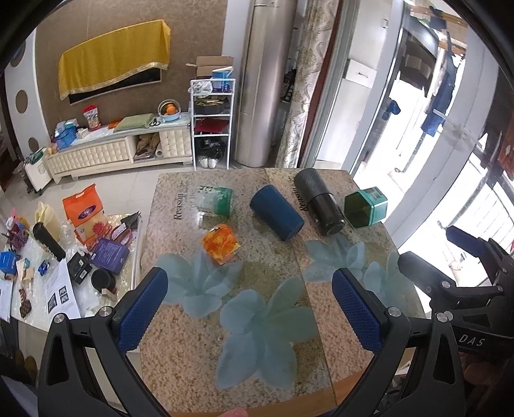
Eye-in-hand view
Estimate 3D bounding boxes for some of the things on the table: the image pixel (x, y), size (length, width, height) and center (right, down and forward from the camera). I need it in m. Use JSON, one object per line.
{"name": "orange crumpled packet", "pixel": [220, 242], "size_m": [0.060, 0.058, 0.070], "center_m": [-0.070, 0.081, 0.384]}
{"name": "green clear plastic cup", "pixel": [218, 201], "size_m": [0.087, 0.049, 0.066], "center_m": [-0.101, -0.010, 0.464]}
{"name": "blue cylindrical cup", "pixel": [268, 204], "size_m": [0.125, 0.058, 0.075], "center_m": [0.045, 0.021, 0.456]}

